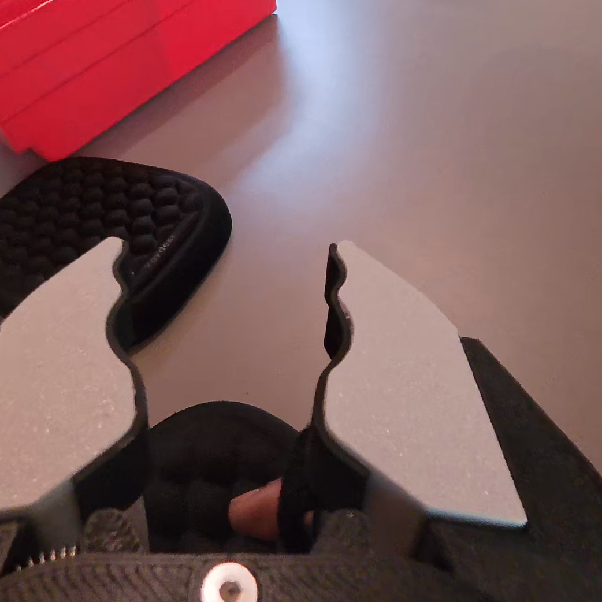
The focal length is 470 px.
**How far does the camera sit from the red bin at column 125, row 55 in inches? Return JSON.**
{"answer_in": 13.3}

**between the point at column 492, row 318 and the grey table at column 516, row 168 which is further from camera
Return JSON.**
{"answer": "grey table at column 516, row 168"}

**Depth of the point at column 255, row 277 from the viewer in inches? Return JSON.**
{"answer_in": 9.3}

